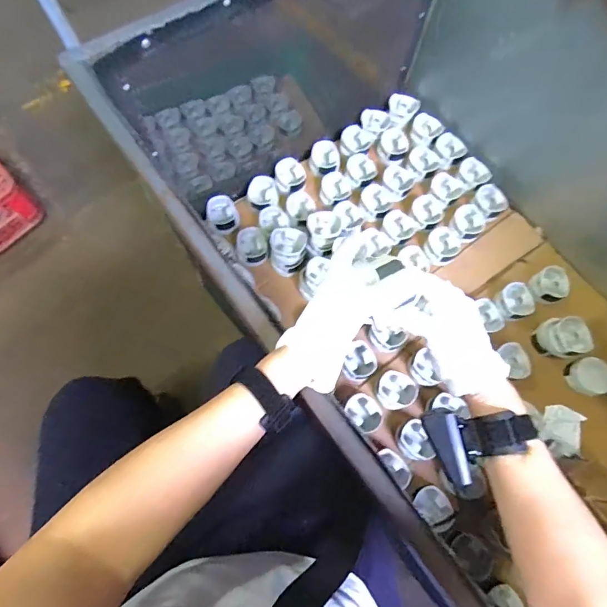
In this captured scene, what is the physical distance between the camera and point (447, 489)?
77.2 cm

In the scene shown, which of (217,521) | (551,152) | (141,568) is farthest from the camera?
(551,152)

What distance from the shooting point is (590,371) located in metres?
0.82

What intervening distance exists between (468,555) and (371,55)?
60.25 inches

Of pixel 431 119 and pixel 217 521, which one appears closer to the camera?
pixel 217 521

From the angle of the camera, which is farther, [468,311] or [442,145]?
[442,145]

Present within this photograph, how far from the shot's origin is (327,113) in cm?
127.1

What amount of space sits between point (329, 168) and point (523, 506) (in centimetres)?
83.3

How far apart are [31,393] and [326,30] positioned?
1456 mm

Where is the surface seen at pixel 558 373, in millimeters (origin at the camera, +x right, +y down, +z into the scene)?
(552, 152, 878)

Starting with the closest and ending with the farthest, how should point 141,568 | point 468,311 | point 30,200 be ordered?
point 141,568
point 468,311
point 30,200

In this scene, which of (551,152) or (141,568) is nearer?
(141,568)

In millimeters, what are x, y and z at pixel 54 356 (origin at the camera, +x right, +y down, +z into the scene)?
(-706, 151, 1153)

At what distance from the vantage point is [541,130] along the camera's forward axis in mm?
893

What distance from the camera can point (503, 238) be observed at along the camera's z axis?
0.97m

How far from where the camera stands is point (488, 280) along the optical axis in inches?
37.43

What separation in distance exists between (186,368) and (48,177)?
0.72 m

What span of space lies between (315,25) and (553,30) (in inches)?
33.35

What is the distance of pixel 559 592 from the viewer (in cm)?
30.1

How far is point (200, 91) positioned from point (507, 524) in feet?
4.21

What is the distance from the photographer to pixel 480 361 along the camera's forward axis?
15.65 inches

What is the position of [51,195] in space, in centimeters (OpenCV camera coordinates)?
(-75.6, -32.2, 121.7)

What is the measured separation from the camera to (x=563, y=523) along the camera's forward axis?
315 millimetres
